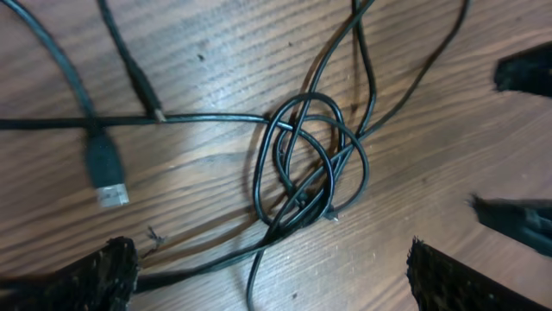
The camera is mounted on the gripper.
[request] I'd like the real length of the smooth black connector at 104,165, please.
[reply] Somewhere around 41 mm.
